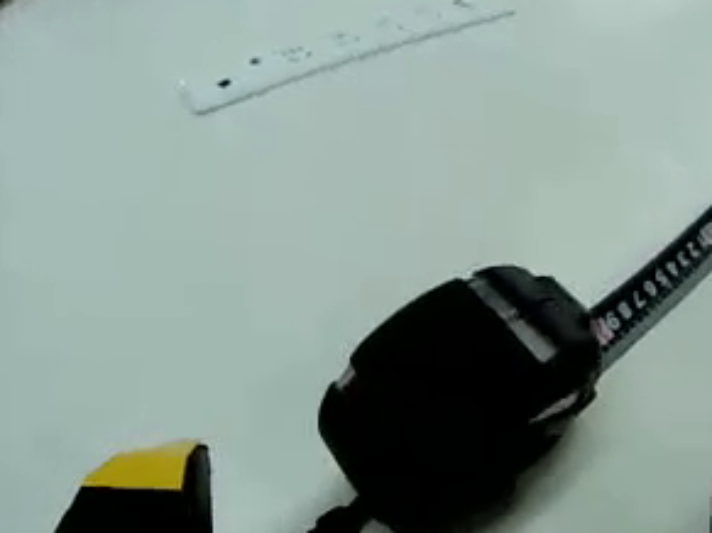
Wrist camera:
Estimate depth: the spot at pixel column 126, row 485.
Roughly 9.1 cm.
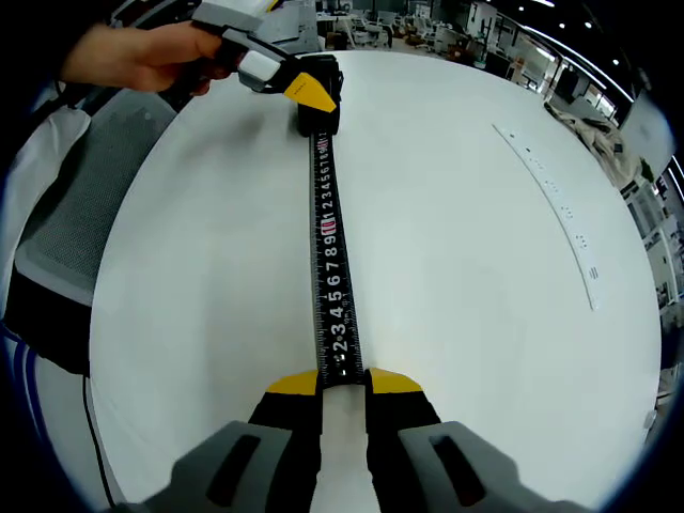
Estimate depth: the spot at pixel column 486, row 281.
Roughly 15.1 cm.
